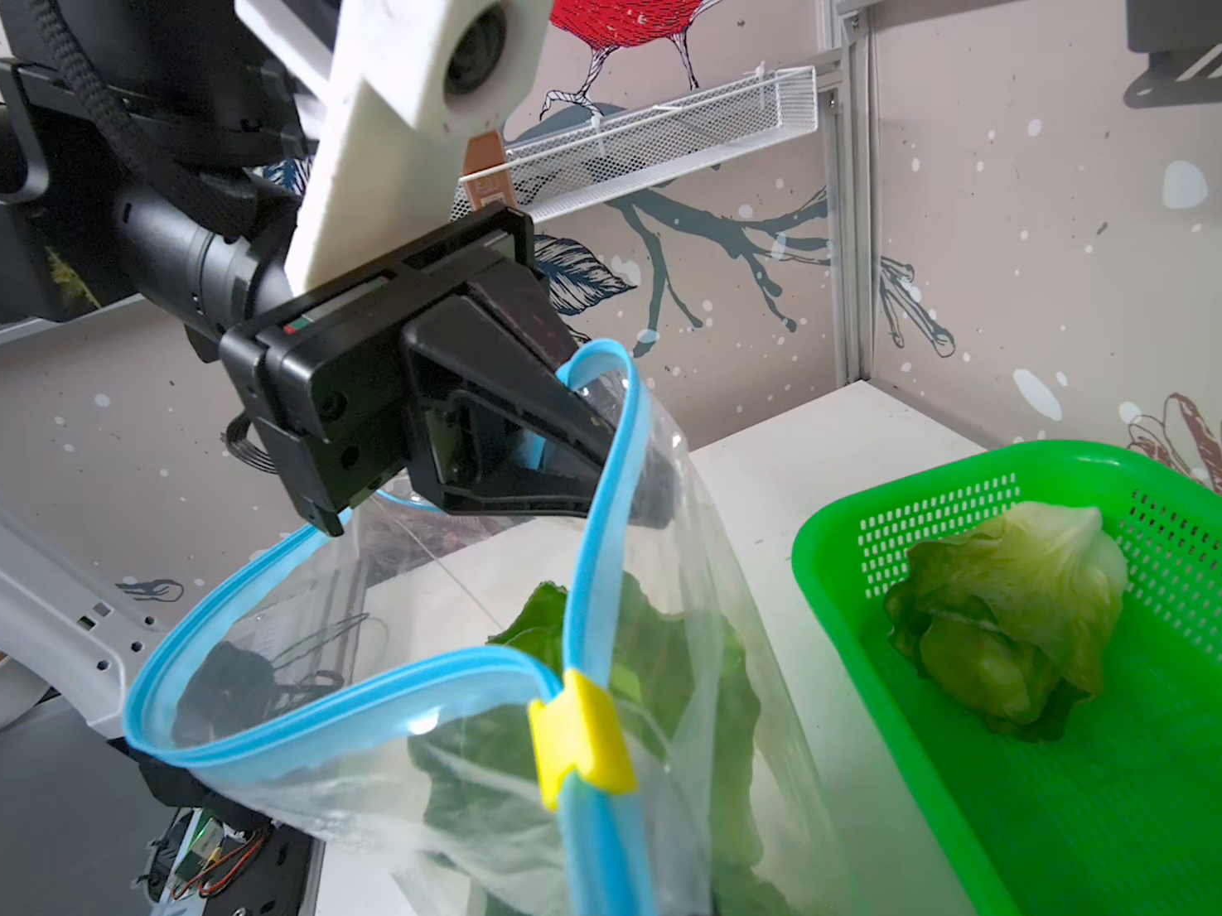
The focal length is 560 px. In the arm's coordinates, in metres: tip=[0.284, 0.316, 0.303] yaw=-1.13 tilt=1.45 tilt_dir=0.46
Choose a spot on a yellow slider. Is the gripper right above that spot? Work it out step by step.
Yellow slider: pixel (582, 749)
Where the gripper would land: (645, 809)
Error right in the picture ≈ -0.003 m
Error up in the picture ≈ -0.009 m, after correcting for the viewing angle (in raw pixels, the point is above the landing spot)
Picture right, in the arm's axes = (cos(yaw), sin(yaw)) = (cos(-1.13), sin(-1.13)) = (0.427, -0.904)
Picture up, in the arm's axes = (-sin(yaw), cos(yaw)) = (0.904, 0.427)
Move = error right × picture right + error up × picture up = -0.003 × (0.427, -0.904) + (-0.009) × (0.904, 0.427) = (-0.009, -0.001) m
New position = tip + move = (0.284, 0.316) + (-0.009, -0.001) = (0.275, 0.315) m
Length of the move = √((-0.009)² + (-0.001)²) = 0.009 m
Lined up (within 0.02 m)? 0.009 < 0.02, so yes
